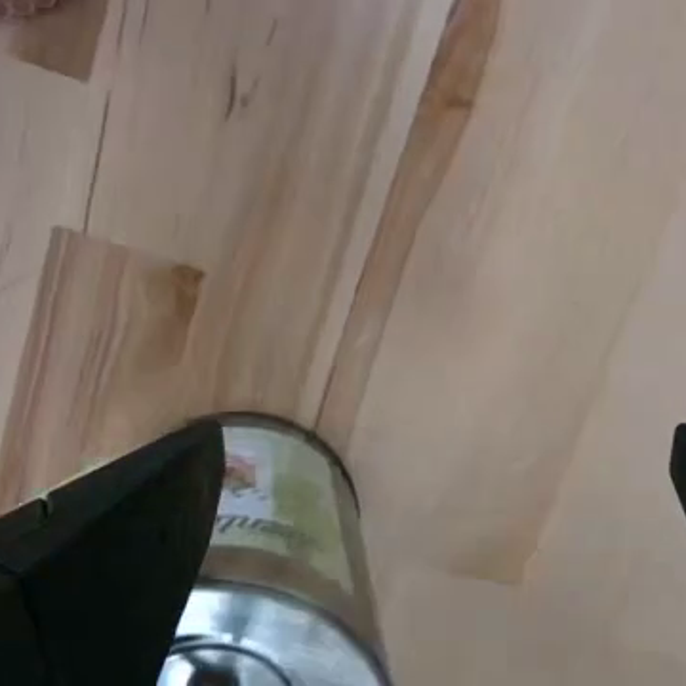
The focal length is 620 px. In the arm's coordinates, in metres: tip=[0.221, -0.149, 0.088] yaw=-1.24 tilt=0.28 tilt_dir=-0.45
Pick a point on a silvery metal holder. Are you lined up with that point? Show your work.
Silvery metal holder: at (275, 553)
Spot straight below the gripper: (366, 370)
Gap right in the image: about -0.030 m
Gap up in the image: about -0.028 m
Image right, in the arm's axes = (cos(yaw), sin(yaw)) = (cos(-1.24), sin(-1.24)) = (0.325, -0.946)
Image up, in the arm's axes = (-sin(yaw), cos(yaw)) = (0.946, 0.325)
Move = gap right * image right + gap up * image up = -0.030 * (0.325, -0.946) + (-0.028) * (0.946, 0.325) = (-0.036, 0.019) m
Target = tip + move = (0.221, -0.149) + (-0.036, 0.019) = (0.185, -0.130) m
Length of the move = sqrt((-0.036)^2 + 0.019^2) = 0.041 m
Lined up (within 0.02 m)? 0.041 >= 0.02, so no
